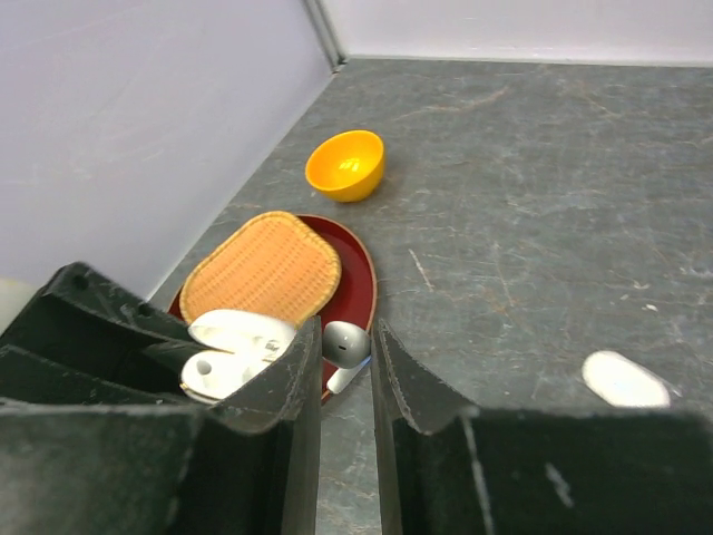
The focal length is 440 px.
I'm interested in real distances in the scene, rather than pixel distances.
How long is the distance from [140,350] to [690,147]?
0.574m

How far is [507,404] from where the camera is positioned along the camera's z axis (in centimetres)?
39.8

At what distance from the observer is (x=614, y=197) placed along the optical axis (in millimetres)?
477

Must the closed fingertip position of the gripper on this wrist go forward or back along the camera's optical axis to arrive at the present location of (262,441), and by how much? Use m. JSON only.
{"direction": "back", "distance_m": 0.105}

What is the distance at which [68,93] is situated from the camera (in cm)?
56.6

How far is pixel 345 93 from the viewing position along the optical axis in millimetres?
785

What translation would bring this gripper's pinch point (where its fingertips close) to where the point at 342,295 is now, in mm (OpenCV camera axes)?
(-12, 13, 379)

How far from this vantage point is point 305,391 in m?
0.087

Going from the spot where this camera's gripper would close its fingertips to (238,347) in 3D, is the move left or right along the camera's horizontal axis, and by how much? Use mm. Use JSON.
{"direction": "left", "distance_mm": 52}

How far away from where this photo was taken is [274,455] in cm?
4.7

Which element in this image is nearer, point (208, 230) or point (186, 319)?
point (186, 319)

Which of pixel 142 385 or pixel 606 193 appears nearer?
pixel 142 385

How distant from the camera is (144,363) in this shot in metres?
0.234

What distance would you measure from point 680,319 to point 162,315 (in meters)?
0.424

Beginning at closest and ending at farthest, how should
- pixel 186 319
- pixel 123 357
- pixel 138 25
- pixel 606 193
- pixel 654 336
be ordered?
1. pixel 123 357
2. pixel 654 336
3. pixel 606 193
4. pixel 186 319
5. pixel 138 25

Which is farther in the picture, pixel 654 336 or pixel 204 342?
pixel 654 336

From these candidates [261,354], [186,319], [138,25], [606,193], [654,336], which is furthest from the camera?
[138,25]

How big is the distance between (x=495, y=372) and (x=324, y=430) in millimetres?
181

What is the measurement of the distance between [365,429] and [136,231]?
0.495 meters

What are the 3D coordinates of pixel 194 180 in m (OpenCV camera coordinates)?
(-0.275, -0.152, 0.745)

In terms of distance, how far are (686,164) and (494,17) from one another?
36.5cm

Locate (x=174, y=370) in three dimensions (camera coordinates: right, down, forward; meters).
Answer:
(-0.101, 0.057, 0.242)

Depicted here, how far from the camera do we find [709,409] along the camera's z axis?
1.122ft

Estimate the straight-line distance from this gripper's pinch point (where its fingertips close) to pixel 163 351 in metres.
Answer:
0.123

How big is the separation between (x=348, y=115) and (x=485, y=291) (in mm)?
424

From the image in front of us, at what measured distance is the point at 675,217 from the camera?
1.440 ft

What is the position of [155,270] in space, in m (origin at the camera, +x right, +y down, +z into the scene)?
(-0.337, 0.003, 0.734)
